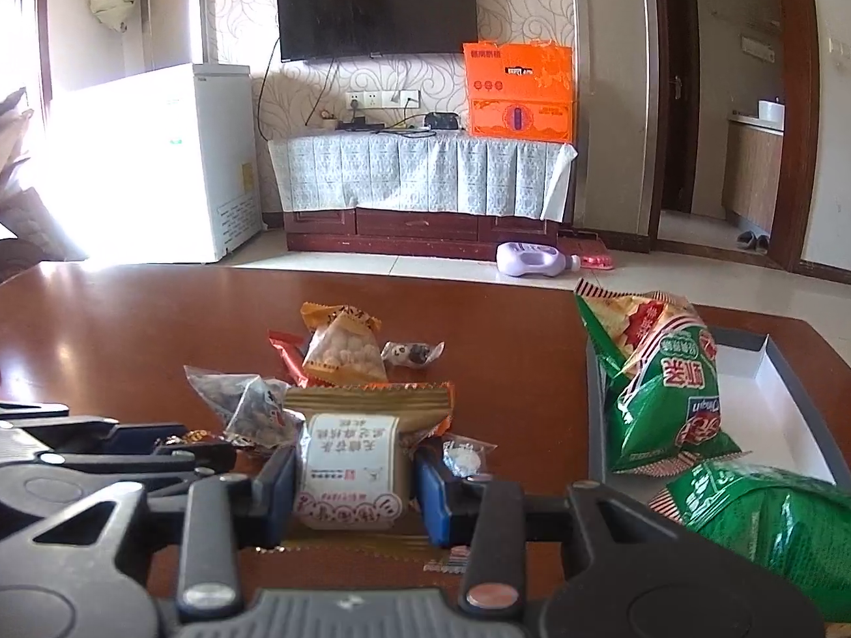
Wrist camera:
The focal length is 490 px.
<question>The white label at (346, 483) is where the dark green snack bag at (654, 348) needs to go. Does it have to move closer to the camera or farther from the camera?
a. farther b. closer</question>
<answer>b</answer>
<question>To reach the white label, does the dark green snack bag at (654, 348) need to go left or right, judging by the image?
a. right b. left</question>
<answer>b</answer>
<question>Tell me whether the dark green snack bag at (654, 348) needs to go down or up in the image to reach the white label.
a. down b. up</question>
<answer>a</answer>
